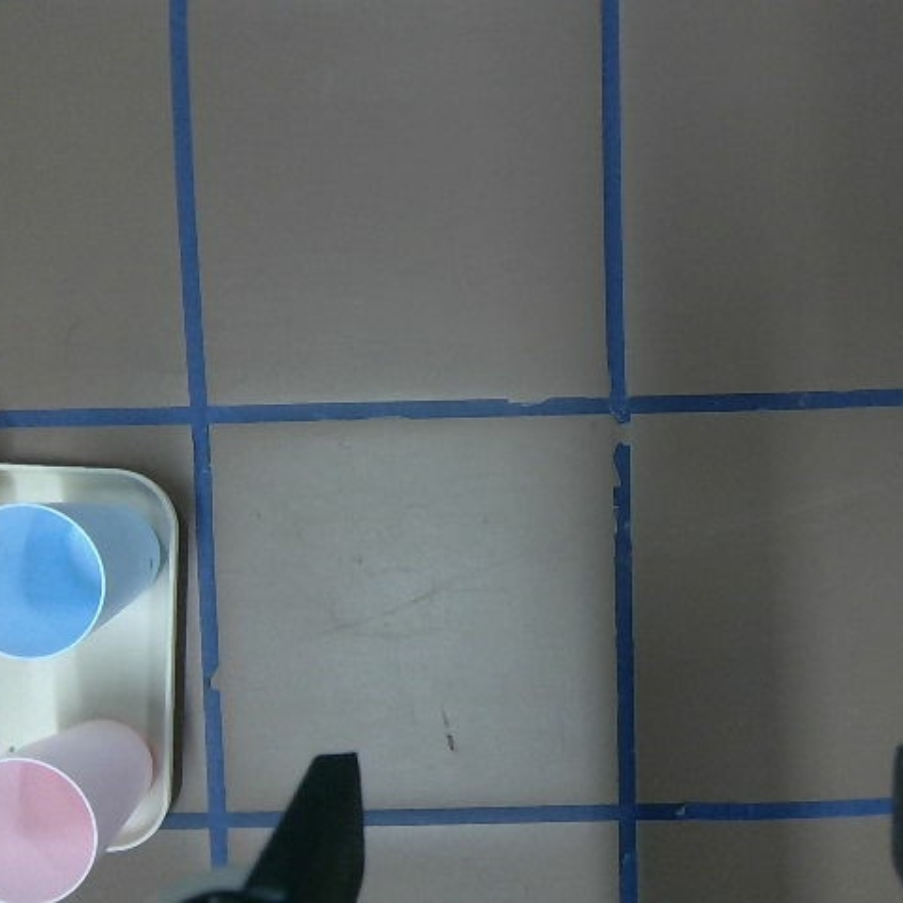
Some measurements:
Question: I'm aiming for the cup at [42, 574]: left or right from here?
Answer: Left.

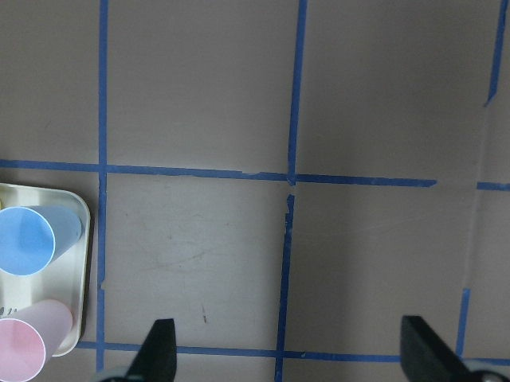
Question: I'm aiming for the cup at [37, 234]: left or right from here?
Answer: Left.

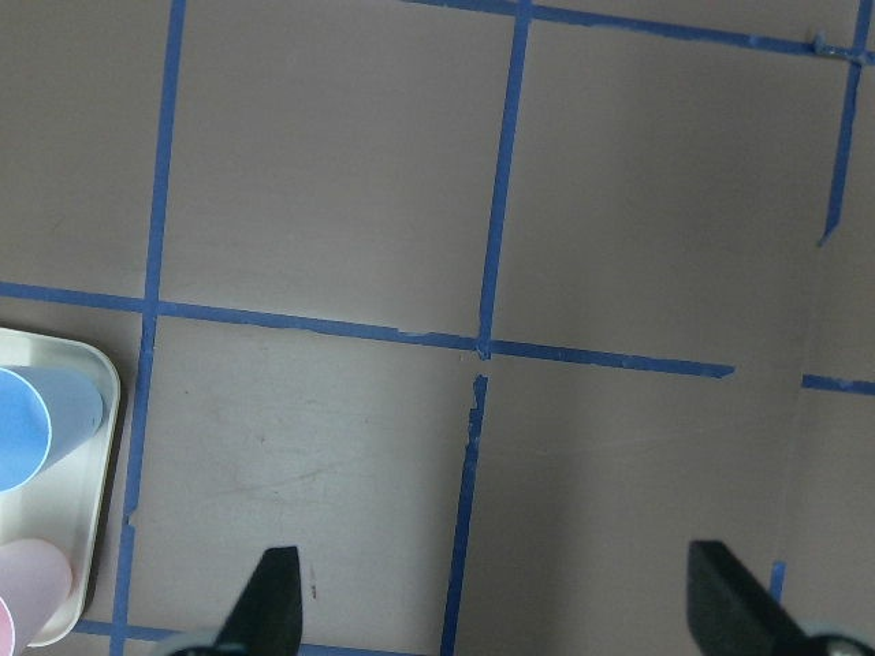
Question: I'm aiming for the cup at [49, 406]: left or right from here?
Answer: Left.

